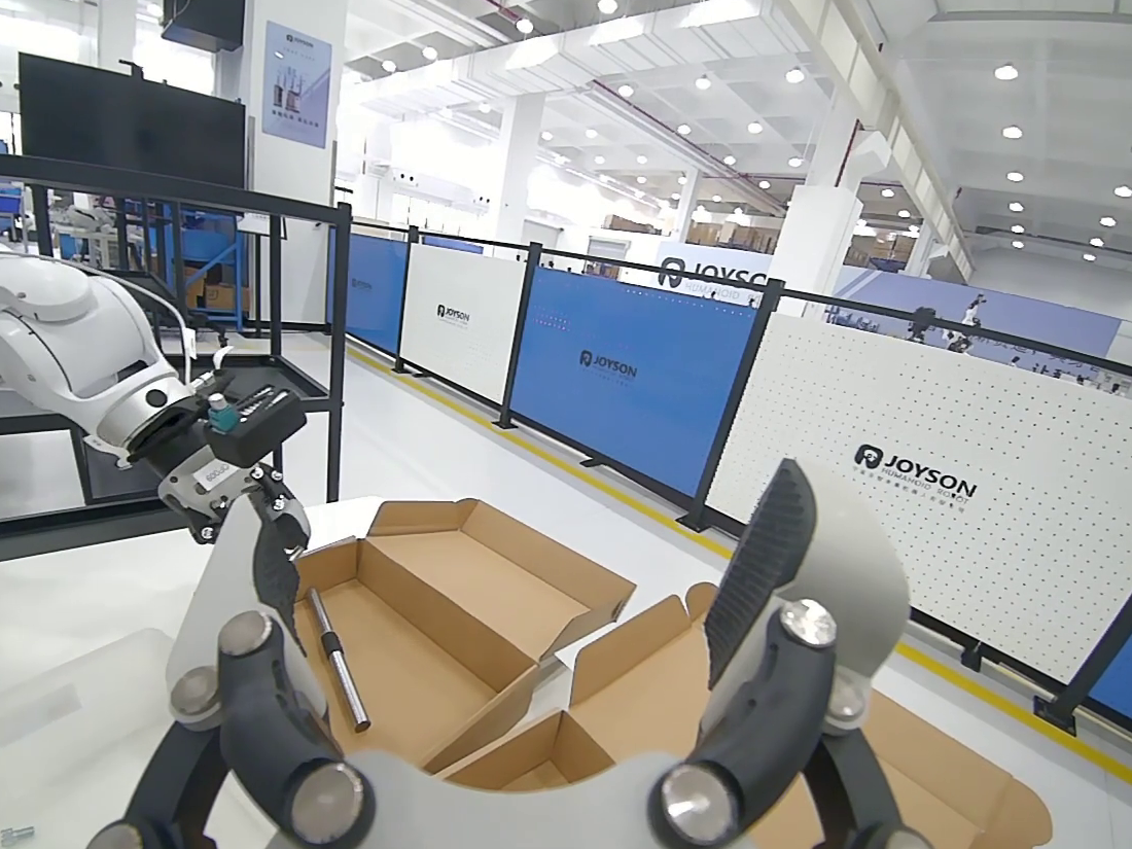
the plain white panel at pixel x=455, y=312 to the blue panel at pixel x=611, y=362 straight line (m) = 1.23
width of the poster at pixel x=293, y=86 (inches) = 14
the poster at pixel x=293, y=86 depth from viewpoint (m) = 2.53
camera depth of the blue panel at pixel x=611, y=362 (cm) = 235
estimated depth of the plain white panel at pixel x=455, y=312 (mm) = 3109
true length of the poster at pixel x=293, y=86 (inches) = 22
